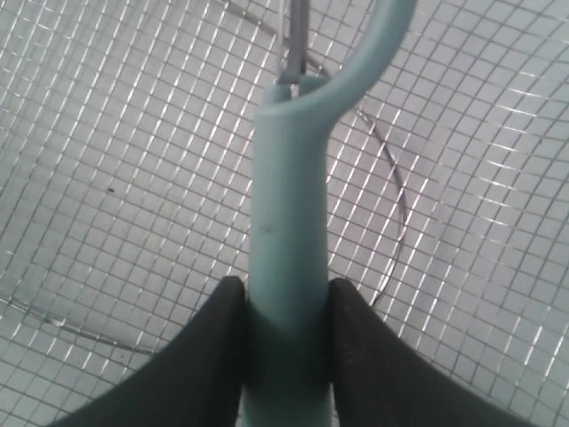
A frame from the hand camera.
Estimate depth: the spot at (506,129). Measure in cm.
about 16.2 centimeters

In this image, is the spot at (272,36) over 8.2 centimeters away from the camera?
yes

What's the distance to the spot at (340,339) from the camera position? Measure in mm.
about 94 millimeters

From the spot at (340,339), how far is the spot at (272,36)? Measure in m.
about 0.108 meters

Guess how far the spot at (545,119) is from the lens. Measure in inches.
about 6.4 inches

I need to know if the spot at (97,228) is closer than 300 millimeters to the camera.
yes

